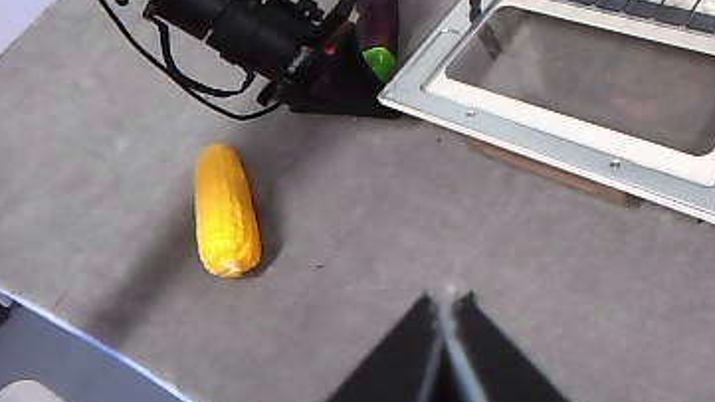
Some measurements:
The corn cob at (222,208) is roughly 44 millimetres across.
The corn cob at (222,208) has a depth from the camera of 683 millimetres.
